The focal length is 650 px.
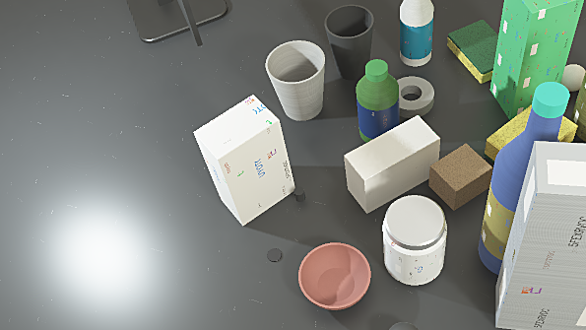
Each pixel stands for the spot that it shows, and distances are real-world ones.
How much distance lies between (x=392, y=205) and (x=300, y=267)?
14.5 centimetres

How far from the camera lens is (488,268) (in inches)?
32.78

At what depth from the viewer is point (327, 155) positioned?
3.194ft

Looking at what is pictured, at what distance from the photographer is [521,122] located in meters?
0.912

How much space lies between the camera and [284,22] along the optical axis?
1.159 metres

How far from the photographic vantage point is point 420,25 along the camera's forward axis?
3.229 feet

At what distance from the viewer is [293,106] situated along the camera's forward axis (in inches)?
38.85

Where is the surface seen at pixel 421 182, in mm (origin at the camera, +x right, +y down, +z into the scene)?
(180, 25, 920)

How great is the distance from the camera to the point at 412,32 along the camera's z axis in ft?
3.271

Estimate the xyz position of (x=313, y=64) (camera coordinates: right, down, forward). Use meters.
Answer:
(0.032, -0.153, 1.001)

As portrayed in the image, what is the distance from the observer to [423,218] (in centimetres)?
76.9

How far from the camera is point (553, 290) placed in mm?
685

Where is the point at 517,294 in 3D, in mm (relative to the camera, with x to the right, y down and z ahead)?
(242, 139, 706)
